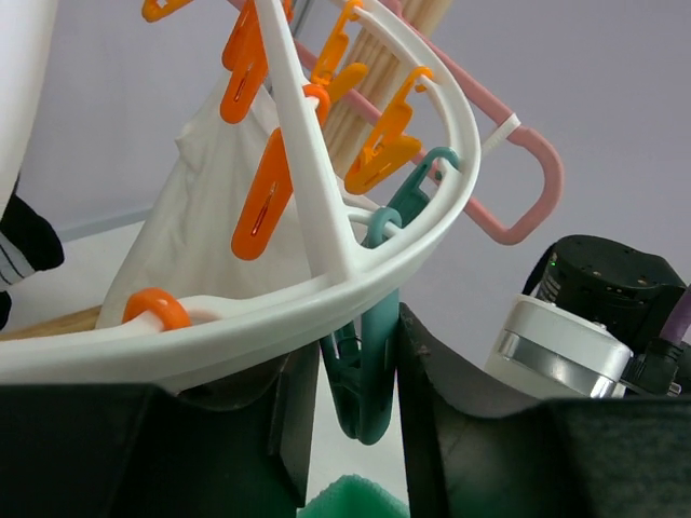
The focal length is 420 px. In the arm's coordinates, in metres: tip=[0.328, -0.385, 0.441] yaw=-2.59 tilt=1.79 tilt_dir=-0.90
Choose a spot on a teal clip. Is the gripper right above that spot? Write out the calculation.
Teal clip: pixel (373, 379)
Going straight down, the gripper lands at: (353, 313)
Error right in the image: about 0.005 m
Error up in the image: about -0.028 m
Image right, in the arm's axes = (cos(yaw), sin(yaw)) = (cos(-2.59), sin(-2.59)) = (-0.852, -0.524)
Image up, in the arm's axes = (-sin(yaw), cos(yaw)) = (0.524, -0.852)
Move = error right * image right + error up * image up = 0.005 * (-0.852, -0.524) + (-0.028) * (0.524, -0.852) = (-0.019, 0.021) m
Goal = tip + move = (0.328, -0.385) + (-0.019, 0.021) = (0.309, -0.364) m
Distance to move = sqrt((-0.019)^2 + 0.021^2) = 0.028 m
Lined up (within 0.02 m)? 0.028 >= 0.02, so no
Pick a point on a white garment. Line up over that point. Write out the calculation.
White garment: pixel (204, 216)
Going straight down, the gripper lands at: (353, 313)
Error right in the image: about -0.086 m
Error up in the image: about 0.261 m
Image right, in the arm's axes = (cos(yaw), sin(yaw)) = (cos(-2.59), sin(-2.59)) = (-0.852, -0.524)
Image up, in the arm's axes = (-sin(yaw), cos(yaw)) = (0.524, -0.852)
Move = error right * image right + error up * image up = -0.086 * (-0.852, -0.524) + 0.261 * (0.524, -0.852) = (0.210, -0.177) m
Goal = tip + move = (0.328, -0.385) + (0.210, -0.177) = (0.538, -0.562) m
Distance to move = sqrt(0.210^2 + (-0.177)^2) = 0.275 m
Lined up before moving (within 0.02 m)? 0.275 >= 0.02, so no
